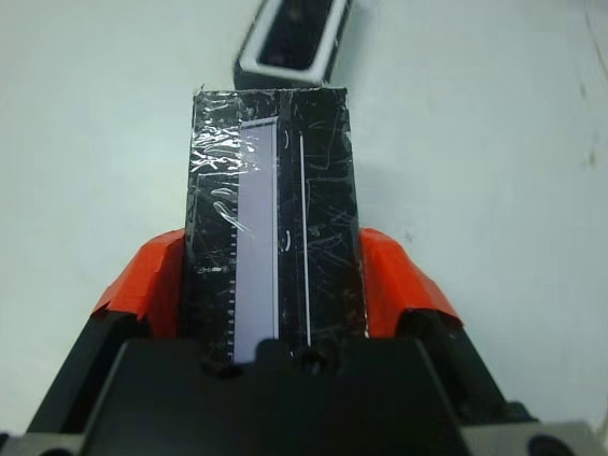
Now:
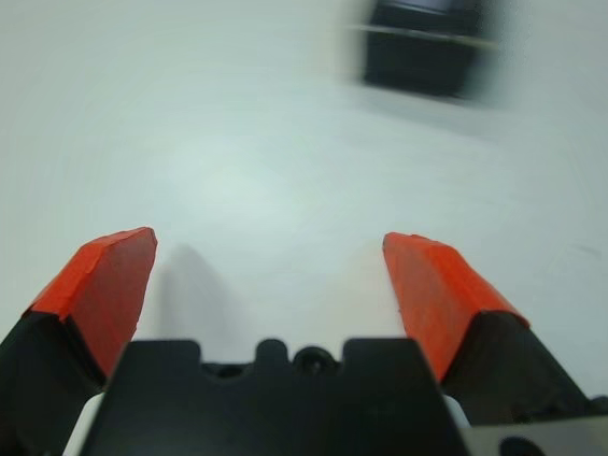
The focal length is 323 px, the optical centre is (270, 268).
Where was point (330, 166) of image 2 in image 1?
hidden
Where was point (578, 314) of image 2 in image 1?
hidden
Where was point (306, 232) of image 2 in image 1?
hidden
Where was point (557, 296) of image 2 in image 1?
hidden
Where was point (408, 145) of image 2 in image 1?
hidden
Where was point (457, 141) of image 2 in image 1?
hidden
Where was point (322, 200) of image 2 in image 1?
hidden
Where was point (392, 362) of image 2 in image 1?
on the gripper
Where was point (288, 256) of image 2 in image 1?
hidden
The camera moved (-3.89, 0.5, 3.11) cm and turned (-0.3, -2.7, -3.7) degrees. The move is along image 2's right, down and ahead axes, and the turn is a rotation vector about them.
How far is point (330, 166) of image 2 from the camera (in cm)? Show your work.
Match in image 1: hidden, so can't triangulate
Estimated depth ~ 15.4 cm
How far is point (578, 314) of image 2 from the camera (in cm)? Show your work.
Match in image 1: hidden, so can't triangulate
Estimated depth ~ 12.1 cm
